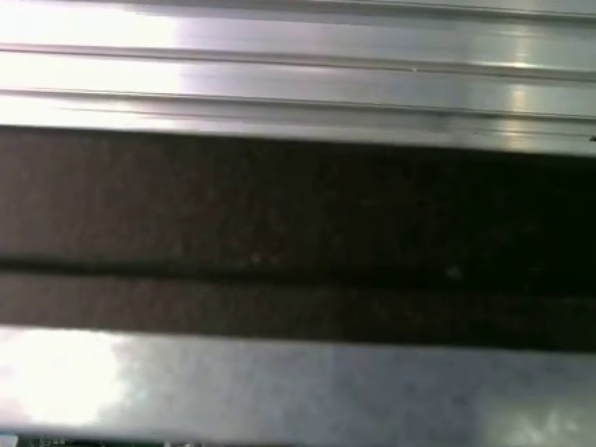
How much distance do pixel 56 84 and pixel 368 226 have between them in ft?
0.70

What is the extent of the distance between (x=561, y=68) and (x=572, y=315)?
0.674 feet

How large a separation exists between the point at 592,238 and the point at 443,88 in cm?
18.7

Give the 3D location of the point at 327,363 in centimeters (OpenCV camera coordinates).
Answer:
(0.2, 0.8, 3.1)

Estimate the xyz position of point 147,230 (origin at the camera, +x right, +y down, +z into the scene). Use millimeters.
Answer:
(-10, 0, 36)

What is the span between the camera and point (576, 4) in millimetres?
204

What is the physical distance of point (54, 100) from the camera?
0.709ft

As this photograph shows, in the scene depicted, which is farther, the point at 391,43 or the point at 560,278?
the point at 391,43

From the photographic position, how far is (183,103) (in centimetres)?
21.5

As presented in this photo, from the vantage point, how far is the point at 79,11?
0.699 feet

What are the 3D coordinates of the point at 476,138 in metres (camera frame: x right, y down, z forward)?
(0.071, -0.034, 0.209)

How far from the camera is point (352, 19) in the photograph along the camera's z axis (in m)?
0.21

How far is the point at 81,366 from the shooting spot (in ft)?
0.10

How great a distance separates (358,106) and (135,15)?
0.311 ft

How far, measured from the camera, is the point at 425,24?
0.684 ft

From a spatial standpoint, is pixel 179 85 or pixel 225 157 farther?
pixel 179 85

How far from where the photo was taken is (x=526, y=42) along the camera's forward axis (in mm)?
208

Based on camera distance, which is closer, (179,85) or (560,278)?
(560,278)

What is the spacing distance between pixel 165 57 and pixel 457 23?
0.12m

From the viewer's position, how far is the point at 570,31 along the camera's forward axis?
20.7cm
